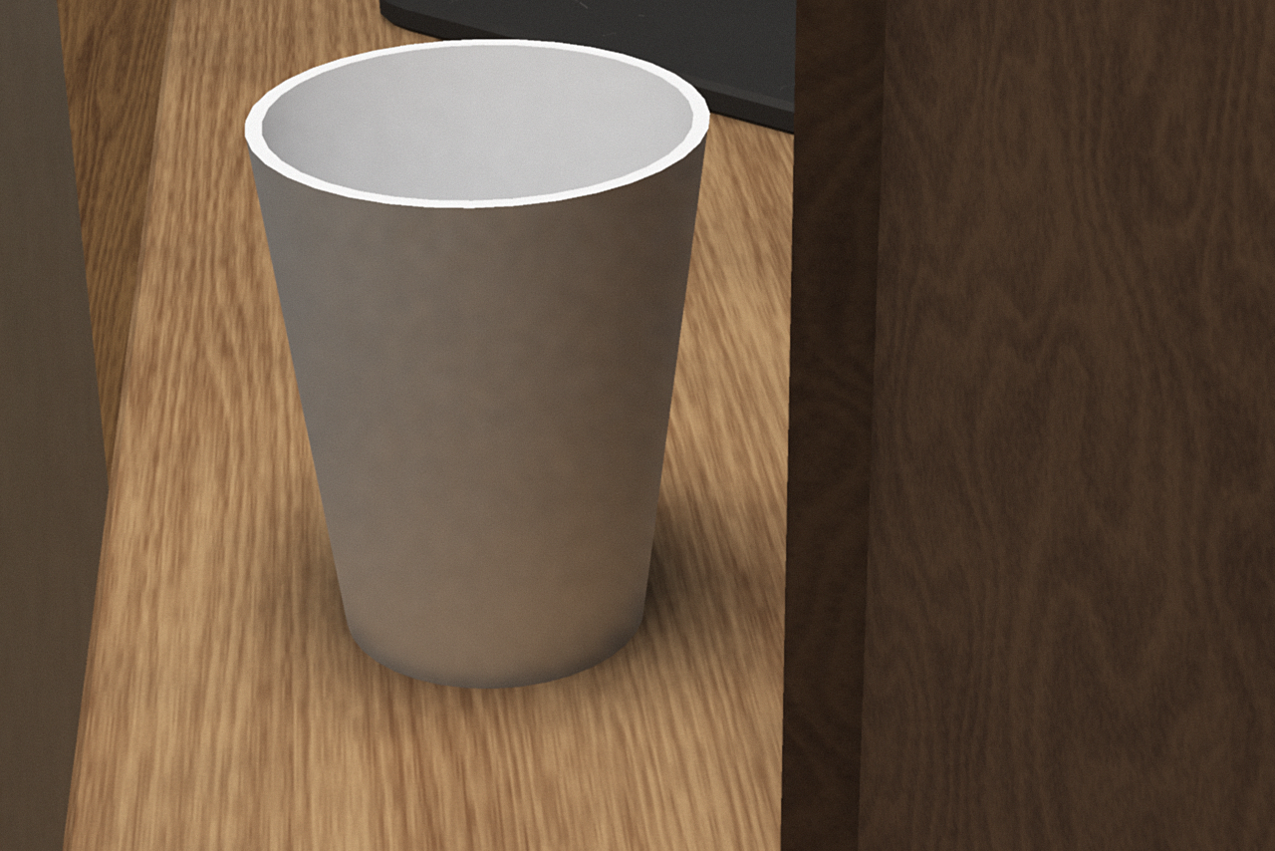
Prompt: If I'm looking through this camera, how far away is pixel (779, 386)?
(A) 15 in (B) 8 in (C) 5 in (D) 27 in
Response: (D)

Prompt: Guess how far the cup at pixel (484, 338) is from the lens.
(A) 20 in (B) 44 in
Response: (A)

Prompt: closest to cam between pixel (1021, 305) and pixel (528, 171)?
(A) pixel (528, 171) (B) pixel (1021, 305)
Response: (B)

